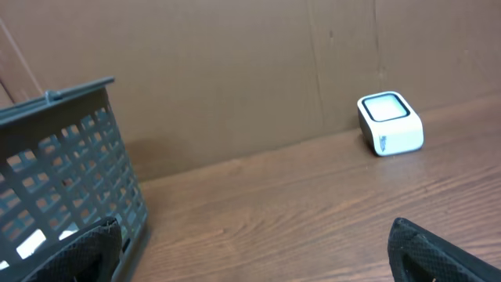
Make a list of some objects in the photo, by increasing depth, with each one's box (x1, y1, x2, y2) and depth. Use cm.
gray plastic basket: [0, 78, 147, 280], 28.0 cm
white cube device: [357, 92, 424, 156], 47.4 cm

